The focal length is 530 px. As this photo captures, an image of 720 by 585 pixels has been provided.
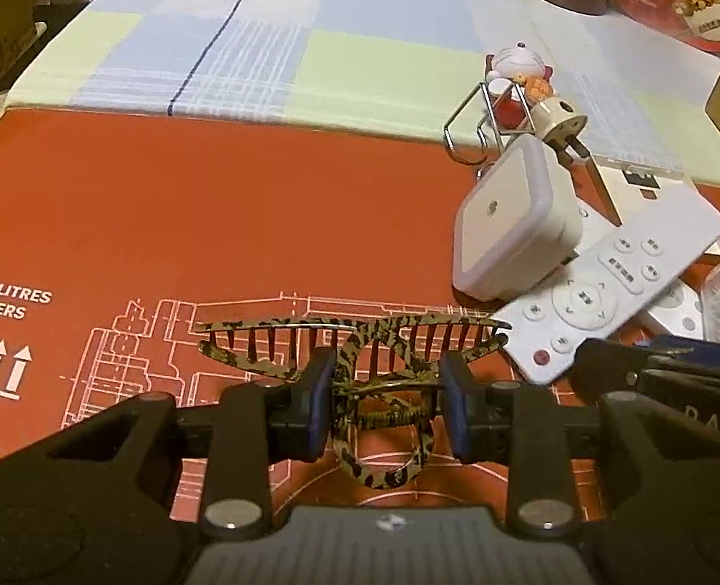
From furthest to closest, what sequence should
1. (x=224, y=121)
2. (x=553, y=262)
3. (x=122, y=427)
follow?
(x=224, y=121) → (x=553, y=262) → (x=122, y=427)

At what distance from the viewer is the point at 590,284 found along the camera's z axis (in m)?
0.226

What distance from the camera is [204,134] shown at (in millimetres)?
299

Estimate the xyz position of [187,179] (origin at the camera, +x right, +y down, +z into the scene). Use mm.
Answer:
(-93, -59, 272)

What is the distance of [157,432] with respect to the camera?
0.085 meters

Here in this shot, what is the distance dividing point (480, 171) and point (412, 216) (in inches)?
2.55

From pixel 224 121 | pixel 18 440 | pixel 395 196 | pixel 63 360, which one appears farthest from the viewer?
pixel 224 121

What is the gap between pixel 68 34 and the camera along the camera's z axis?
14.03 inches

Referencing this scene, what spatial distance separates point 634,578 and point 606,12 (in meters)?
0.698

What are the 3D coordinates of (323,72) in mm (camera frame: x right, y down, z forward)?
(-27, -155, 357)

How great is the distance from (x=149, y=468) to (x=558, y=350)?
0.178m

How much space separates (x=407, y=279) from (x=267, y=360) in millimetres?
93

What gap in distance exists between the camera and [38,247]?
0.749 ft

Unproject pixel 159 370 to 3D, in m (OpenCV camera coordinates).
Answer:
(-0.079, 0.032, 0.199)

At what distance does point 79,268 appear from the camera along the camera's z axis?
8.85 inches

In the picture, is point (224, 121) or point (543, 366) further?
point (224, 121)

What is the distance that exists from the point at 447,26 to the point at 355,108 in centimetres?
18.2

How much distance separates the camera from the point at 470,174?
12.05 inches

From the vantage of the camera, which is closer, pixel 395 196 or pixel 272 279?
pixel 272 279

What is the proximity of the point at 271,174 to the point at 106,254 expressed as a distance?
0.099m

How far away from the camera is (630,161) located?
33.1cm

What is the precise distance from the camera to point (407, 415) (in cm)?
14.9
